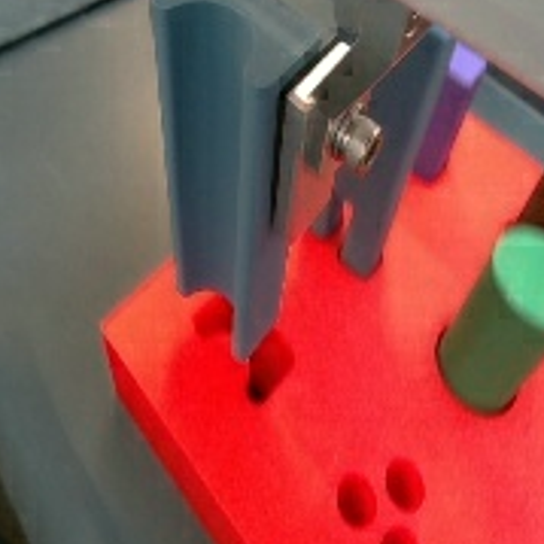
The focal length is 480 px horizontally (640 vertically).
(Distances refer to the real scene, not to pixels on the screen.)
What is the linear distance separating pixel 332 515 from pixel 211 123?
11.6cm

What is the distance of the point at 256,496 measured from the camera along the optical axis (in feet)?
0.590

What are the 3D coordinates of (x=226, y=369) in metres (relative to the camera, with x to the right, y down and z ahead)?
(-0.020, 0.031, 0.201)

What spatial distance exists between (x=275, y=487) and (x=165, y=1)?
0.133 m

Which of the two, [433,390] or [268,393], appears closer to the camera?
[433,390]

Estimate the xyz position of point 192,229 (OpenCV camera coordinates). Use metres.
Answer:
(-0.028, -0.011, 0.168)

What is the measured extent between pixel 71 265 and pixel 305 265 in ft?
0.466

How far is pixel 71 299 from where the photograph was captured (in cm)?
26.3

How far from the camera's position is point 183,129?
142 millimetres

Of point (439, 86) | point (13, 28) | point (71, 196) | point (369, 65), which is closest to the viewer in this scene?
point (369, 65)

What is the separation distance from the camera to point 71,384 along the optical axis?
24.1 cm

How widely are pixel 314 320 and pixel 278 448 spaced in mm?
49

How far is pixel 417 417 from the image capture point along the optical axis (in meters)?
0.203

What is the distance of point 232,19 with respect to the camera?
0.118 m

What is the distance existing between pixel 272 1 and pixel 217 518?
5.75 inches

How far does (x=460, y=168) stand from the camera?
0.275m

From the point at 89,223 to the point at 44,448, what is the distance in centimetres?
10.9

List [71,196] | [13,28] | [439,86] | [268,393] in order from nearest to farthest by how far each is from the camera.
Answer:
[439,86] → [268,393] → [71,196] → [13,28]

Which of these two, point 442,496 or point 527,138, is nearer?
point 442,496

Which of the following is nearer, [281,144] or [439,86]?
[281,144]

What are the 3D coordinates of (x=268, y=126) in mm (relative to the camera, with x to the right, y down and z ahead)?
(-1, -26, 112)

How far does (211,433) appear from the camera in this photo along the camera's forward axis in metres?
0.188

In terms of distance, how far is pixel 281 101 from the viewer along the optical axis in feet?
0.363
